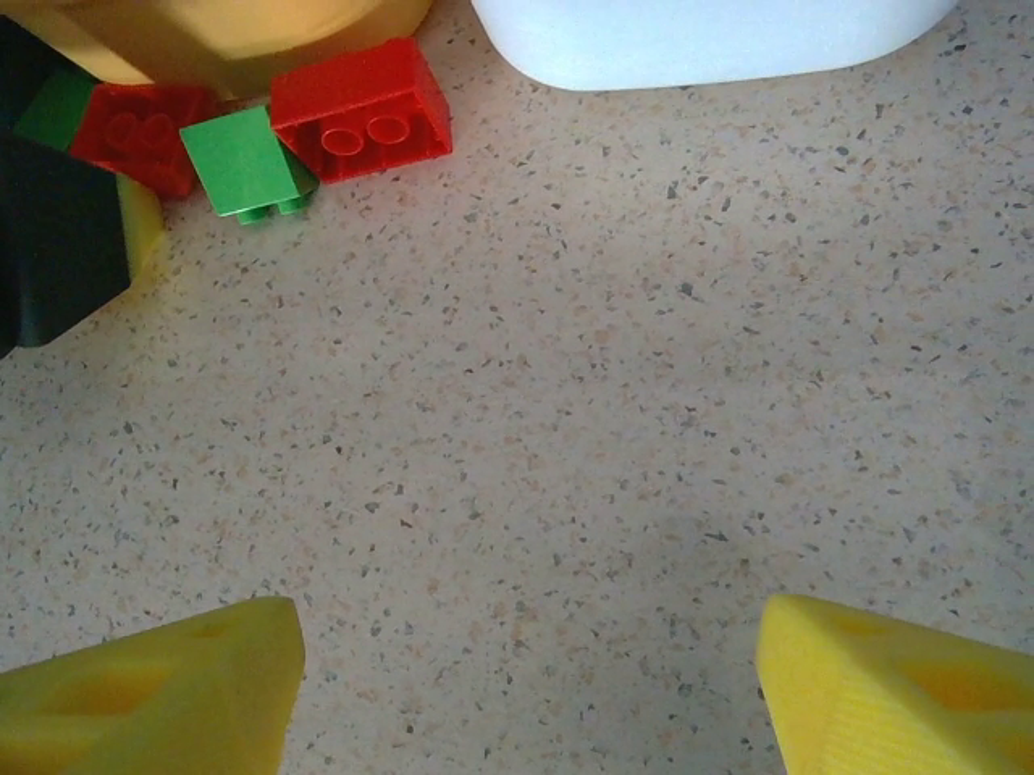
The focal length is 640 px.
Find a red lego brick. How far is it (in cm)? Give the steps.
Pixel: (357, 113)
Opposite edges: (342, 55), (376, 169)
Size in pixels = √((376 - 342)² + (169 - 55)²) = 119 px
Real size ≈ 3.5 cm
Depth = focal length × real size / size in pixels = 640 × 3.5 / 119 = 18.8 cm
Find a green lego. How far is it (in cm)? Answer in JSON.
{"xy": [249, 173], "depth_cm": 20.2}
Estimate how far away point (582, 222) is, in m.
0.192
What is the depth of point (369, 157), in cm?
21.1
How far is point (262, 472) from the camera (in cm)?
19.8
